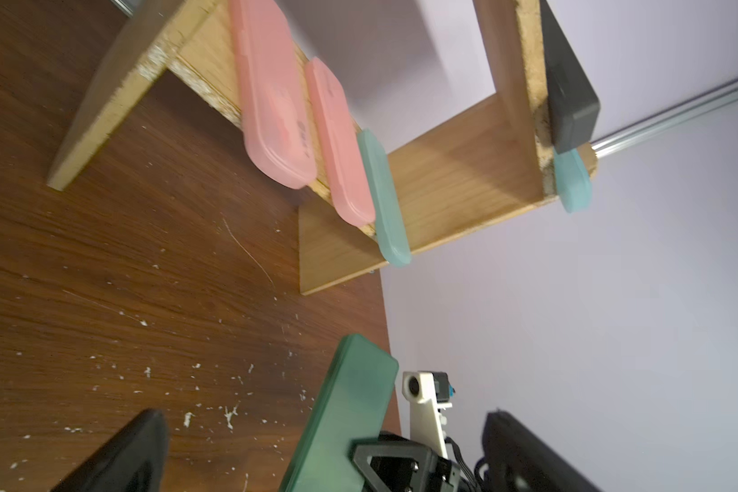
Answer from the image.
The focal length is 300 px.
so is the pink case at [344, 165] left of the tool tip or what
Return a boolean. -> False
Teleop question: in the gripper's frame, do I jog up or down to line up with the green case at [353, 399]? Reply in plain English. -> The gripper should go down.
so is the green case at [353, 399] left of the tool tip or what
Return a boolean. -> False
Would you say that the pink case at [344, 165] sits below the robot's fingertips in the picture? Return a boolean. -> False.
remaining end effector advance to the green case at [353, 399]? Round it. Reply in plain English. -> Around 6 inches forward.
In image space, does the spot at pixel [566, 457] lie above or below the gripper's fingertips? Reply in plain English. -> The spot at pixel [566, 457] appears below the gripper's fingertips in the frame.
